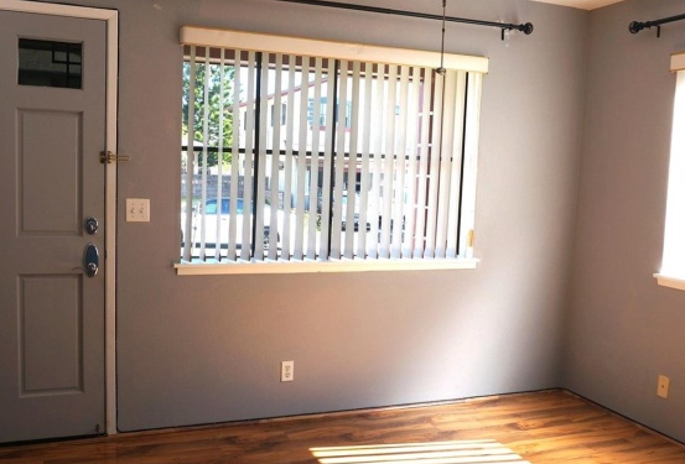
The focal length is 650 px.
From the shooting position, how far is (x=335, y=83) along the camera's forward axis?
147 inches

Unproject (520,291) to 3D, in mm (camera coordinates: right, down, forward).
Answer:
(1178, 395, 4374)

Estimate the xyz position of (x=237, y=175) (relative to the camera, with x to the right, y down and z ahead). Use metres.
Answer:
(-0.57, -0.31, 3.53)

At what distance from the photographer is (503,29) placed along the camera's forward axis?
162 inches

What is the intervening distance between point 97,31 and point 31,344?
161cm

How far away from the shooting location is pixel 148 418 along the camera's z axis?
3504 millimetres

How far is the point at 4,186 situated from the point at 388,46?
2.20m

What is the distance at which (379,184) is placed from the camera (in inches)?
153

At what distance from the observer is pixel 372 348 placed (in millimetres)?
3973

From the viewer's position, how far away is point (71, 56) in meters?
3.22

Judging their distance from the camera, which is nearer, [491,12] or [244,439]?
[244,439]

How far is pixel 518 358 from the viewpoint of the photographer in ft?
14.5

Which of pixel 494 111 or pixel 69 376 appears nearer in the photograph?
pixel 69 376

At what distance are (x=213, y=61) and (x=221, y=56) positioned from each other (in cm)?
5

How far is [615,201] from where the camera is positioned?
4165 mm

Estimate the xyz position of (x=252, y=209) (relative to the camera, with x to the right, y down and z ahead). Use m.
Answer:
(-0.50, -0.12, 3.61)

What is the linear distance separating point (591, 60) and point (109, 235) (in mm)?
3230

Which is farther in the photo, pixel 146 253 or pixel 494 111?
pixel 494 111

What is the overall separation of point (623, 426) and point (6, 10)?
160 inches

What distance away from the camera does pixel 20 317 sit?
127 inches

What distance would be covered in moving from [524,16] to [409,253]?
1.68m
